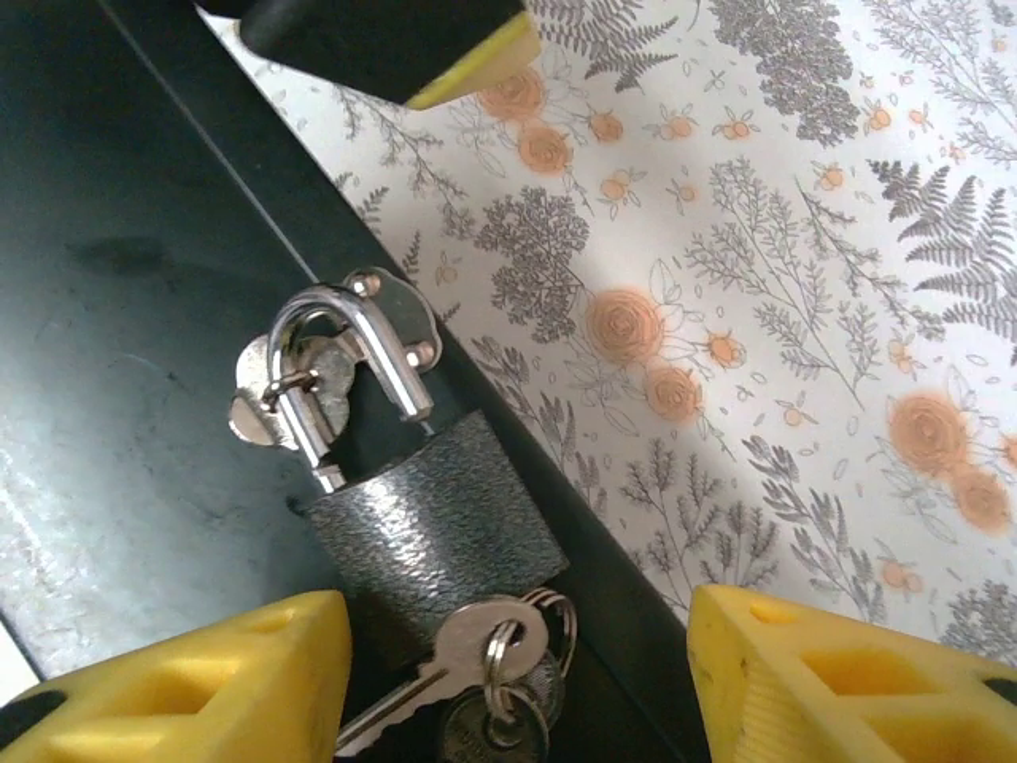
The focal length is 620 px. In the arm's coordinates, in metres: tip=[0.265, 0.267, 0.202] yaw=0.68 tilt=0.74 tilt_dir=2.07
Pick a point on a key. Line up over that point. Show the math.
Key: at (461, 644)
Going straight down, the gripper lands at: (511, 613)
Offset right in the image ~ -0.008 m
Offset up in the image ~ -0.005 m
Image right, in the arm's axes = (cos(yaw), sin(yaw)) = (cos(0.68), sin(0.68)) = (0.778, 0.629)
Image up, in the arm's axes = (-sin(yaw), cos(yaw)) = (-0.629, 0.778)
Move = offset right * image right + offset up * image up = -0.008 * (0.778, 0.629) + (-0.005) * (-0.629, 0.778) = (-0.003, -0.009) m
Goal = tip + move = (0.265, 0.267) + (-0.003, -0.009) = (0.262, 0.258) m
Length of the move = sqrt((-0.003)**2 + (-0.009)**2) = 0.009 m
Lined up already (within 0.02 m)? 0.009 < 0.02, so yes
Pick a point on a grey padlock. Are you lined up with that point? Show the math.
Grey padlock: at (433, 533)
Going straight down, the gripper lands at: (511, 613)
Offset right in the image ~ -0.014 m
Offset up in the image ~ 0.013 m
Image right, in the arm's axes = (cos(yaw), sin(yaw)) = (cos(0.68), sin(0.68)) = (0.778, 0.629)
Image up, in the arm's axes = (-sin(yaw), cos(yaw)) = (-0.629, 0.778)
Move = offset right * image right + offset up * image up = -0.014 * (0.778, 0.629) + 0.013 * (-0.629, 0.778) = (-0.019, 0.001) m
Goal = tip + move = (0.265, 0.267) + (-0.019, 0.001) = (0.246, 0.268) m
Length of the move = sqrt((-0.019)**2 + 0.001**2) = 0.019 m
Lined up (within 0.02 m)? 0.019 < 0.02, so yes
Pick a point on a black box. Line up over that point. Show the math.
Black box: at (127, 318)
Going straight down, the gripper lands at: (511, 613)
Offset right in the image ~ -0.069 m
Offset up in the image ~ 0.051 m
Image right, in the arm's axes = (cos(yaw), sin(yaw)) = (cos(0.68), sin(0.68)) = (0.778, 0.629)
Image up, in the arm's axes = (-sin(yaw), cos(yaw)) = (-0.629, 0.778)
Move = offset right * image right + offset up * image up = -0.069 * (0.778, 0.629) + 0.051 * (-0.629, 0.778) = (-0.086, -0.004) m
Goal = tip + move = (0.265, 0.267) + (-0.086, -0.004) = (0.179, 0.263) m
Length of the move = sqrt((-0.086)**2 + (-0.004)**2) = 0.086 m
Lined up already (within 0.02 m)? 0.086 >= 0.02, so no
